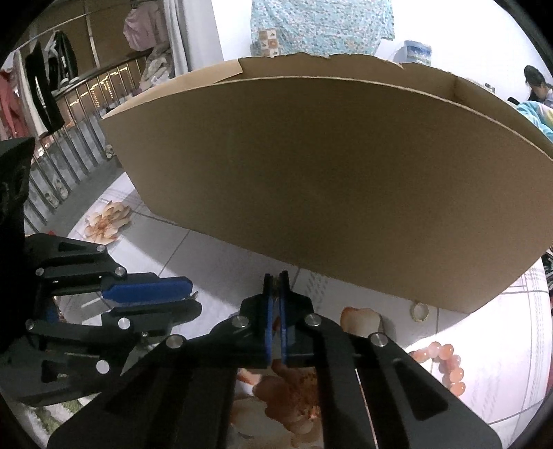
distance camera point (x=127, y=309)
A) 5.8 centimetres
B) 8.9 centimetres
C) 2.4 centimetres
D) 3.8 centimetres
B)
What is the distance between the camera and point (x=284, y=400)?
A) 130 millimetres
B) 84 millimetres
B)
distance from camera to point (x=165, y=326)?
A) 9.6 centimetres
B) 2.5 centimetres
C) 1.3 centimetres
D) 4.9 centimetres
A)
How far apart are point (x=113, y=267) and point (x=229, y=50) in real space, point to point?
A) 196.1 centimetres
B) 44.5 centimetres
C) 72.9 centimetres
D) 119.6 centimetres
A)
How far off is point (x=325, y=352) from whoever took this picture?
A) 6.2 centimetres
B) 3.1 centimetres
A)
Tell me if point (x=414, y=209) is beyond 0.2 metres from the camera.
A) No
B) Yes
A)
